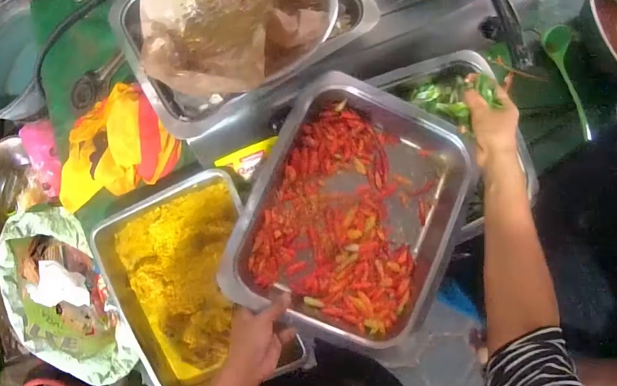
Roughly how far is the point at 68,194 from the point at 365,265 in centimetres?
53.2

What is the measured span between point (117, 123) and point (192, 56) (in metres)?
0.16

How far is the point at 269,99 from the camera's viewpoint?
1.830 ft

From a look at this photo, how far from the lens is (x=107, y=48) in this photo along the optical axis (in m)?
0.62

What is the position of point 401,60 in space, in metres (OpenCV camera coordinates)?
(0.146, -0.210, 0.583)

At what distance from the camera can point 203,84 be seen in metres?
0.39

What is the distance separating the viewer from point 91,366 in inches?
26.09

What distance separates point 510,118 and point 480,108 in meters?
0.04

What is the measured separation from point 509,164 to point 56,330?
939mm

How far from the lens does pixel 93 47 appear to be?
62.0cm

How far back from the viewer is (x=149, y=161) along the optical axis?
0.59 meters

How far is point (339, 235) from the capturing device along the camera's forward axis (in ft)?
1.73

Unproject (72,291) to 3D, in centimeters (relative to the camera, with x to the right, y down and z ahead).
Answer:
(-50.0, 21.1, 70.2)

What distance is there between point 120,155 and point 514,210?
1.778ft

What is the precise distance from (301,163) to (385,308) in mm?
230

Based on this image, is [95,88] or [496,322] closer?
[496,322]

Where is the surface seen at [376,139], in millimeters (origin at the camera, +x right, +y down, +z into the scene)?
(97, -77, 556)

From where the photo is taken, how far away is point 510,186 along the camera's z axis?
15.26 inches

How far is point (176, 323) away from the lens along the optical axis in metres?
0.59
